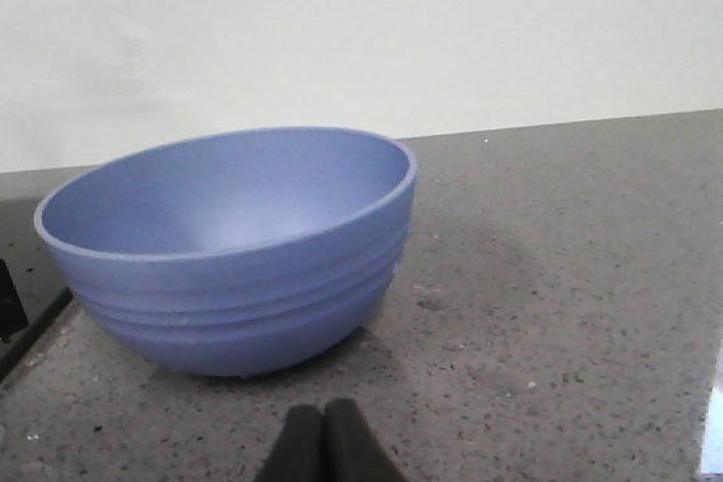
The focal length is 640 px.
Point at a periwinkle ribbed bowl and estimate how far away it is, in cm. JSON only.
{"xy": [233, 253], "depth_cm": 19.8}
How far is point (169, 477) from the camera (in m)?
0.216
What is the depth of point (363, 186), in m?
0.295
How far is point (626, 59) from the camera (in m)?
0.518
